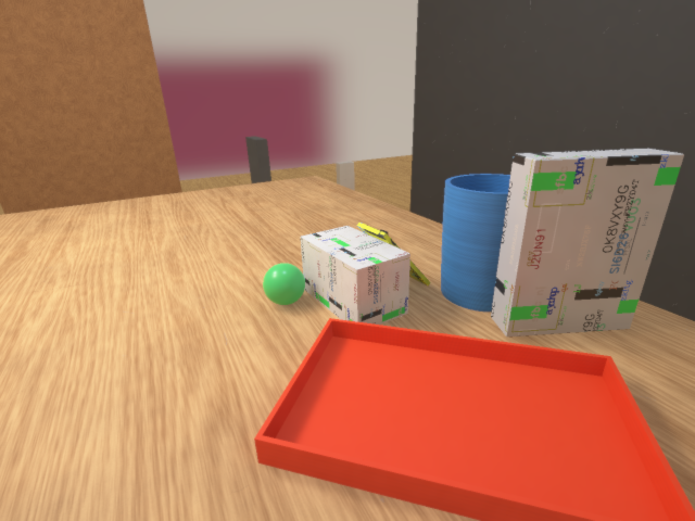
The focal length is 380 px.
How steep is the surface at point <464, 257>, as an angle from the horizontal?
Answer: 88 deg
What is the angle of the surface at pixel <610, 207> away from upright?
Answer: 0 deg
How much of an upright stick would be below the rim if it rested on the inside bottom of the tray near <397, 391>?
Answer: 0.6 inches
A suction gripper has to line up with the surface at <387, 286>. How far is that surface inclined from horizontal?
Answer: 90 deg
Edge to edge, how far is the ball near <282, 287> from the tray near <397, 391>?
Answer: 2.2 inches
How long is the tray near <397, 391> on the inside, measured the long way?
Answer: 7.5 inches
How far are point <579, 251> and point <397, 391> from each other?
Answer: 6.6 inches
